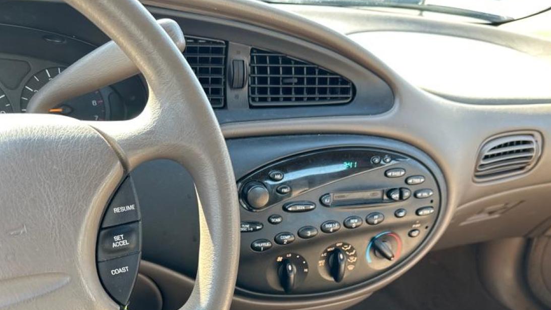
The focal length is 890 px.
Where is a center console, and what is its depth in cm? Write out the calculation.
Pixel: (334, 218)
Edges: (241, 251), (442, 182)
Apparent size = √((442 - 241)² + (251 - 182)²) = 213 px
Actual size ≈ 28.1 cm
Distance = focal length · actual size / apparent size = 890 · 28.1 / 213 = 117.4 cm
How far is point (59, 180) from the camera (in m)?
0.858
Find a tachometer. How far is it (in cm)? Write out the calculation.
Pixel: (70, 106)
Edges: (26, 83), (105, 113)
Apparent size = √((105 - 26)² + (113 - 83)²) = 85 px
Actual size ≈ 9.9 cm
Distance = focal length · actual size / apparent size = 890 · 9.9 / 85 = 103.7 cm
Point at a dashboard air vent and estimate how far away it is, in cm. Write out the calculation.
Pixel: (293, 82)
Edges: (249, 74), (353, 93)
Apparent size = √((353 - 249)² + (93 - 74)²) = 106 px
Actual size ≈ 13.3 cm
Distance = focal length · actual size / apparent size = 890 · 13.3 / 106 = 111.7 cm
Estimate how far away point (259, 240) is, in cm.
113.5
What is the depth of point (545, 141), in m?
1.336
